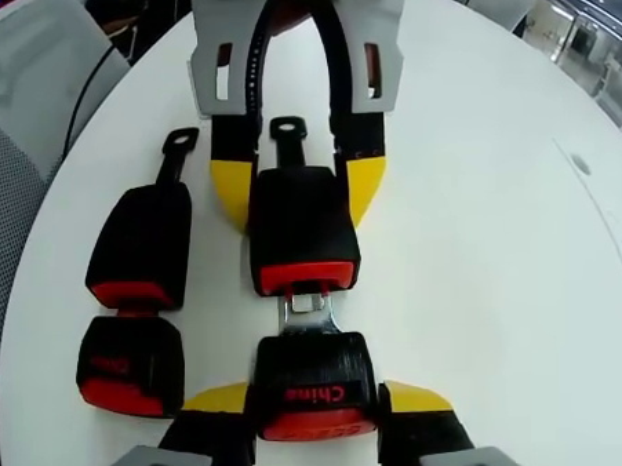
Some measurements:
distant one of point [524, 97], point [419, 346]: point [524, 97]
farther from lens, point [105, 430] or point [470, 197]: point [470, 197]
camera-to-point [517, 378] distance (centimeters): 13
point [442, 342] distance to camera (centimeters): 14
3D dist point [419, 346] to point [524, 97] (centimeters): 45
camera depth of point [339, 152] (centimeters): 15
